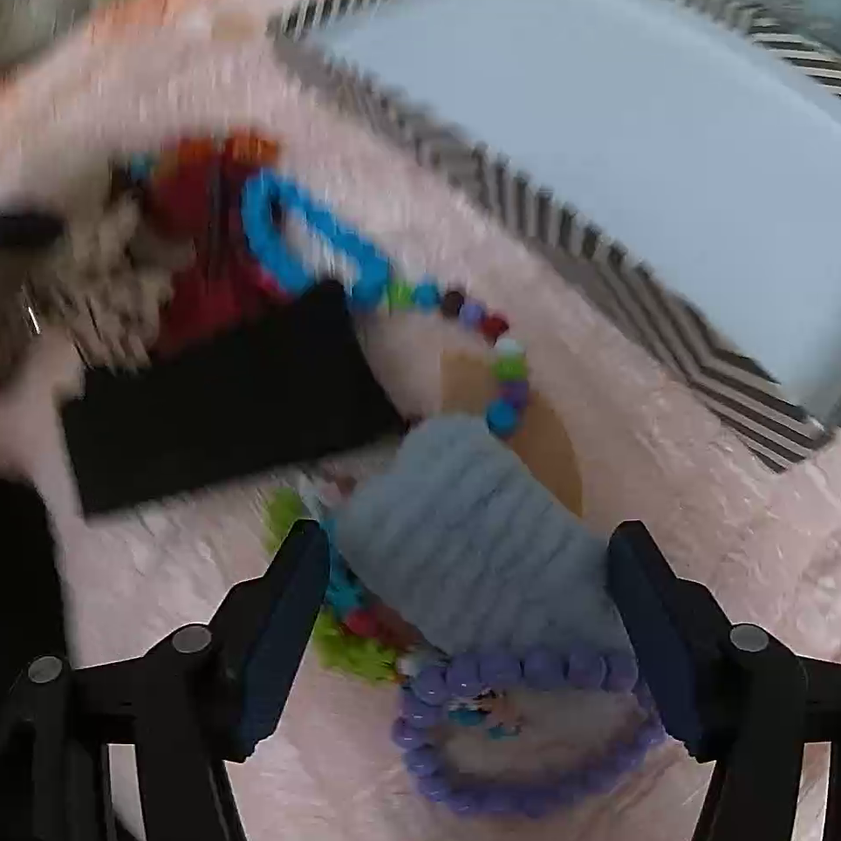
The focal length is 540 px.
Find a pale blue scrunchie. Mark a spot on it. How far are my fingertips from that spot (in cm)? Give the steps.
Where the fingertips would meet: at (465, 543), depth ≈ 12.9 cm
Pale blue scrunchie: at (453, 537), depth ≈ 12.3 cm
Forward = object depth - fingertip depth = 12.3 - 12.9 = -0.6 cm
Right of the fingertips ≈ -0.3 cm
Down from the fingertips ≈ -0.3 cm
Total distance = √(forward² + right² + down²) = √((-0.6)² + (-0.3)² + (-0.3)²) = 0.7 cm
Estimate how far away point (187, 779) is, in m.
0.047
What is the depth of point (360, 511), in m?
0.124
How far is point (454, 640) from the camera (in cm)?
11.6
